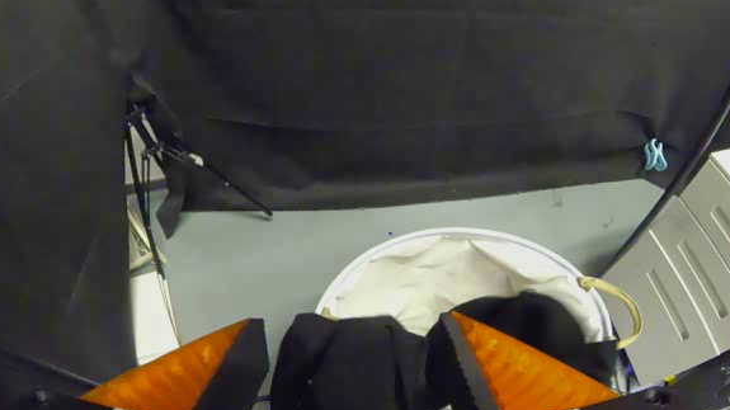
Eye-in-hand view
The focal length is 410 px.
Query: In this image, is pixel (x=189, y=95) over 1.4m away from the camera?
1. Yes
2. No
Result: 2.
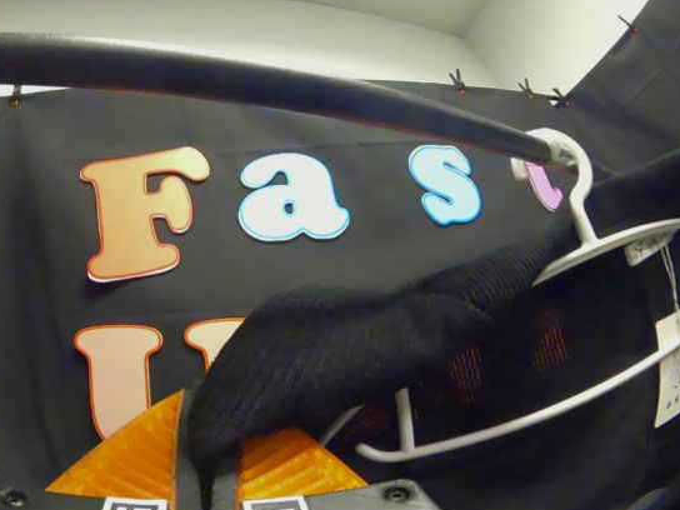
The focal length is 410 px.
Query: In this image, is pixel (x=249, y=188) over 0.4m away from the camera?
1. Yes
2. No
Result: 1.
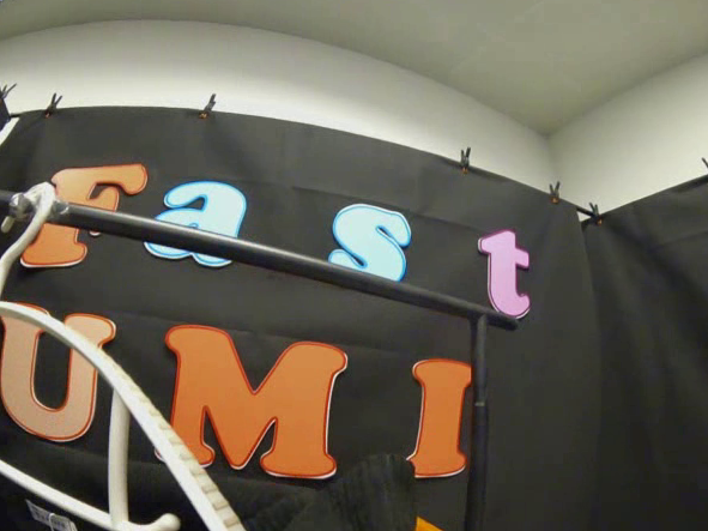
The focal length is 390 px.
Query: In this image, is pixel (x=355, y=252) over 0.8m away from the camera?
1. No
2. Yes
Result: 2.
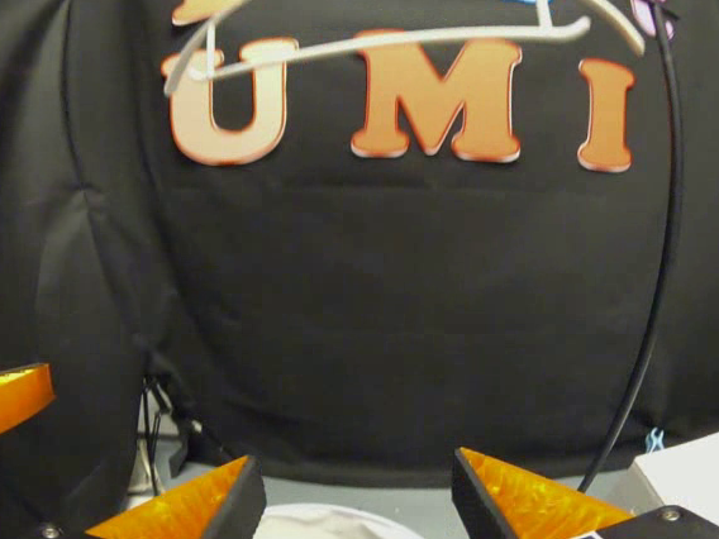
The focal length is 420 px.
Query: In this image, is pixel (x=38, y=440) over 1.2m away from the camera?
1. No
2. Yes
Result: 1.
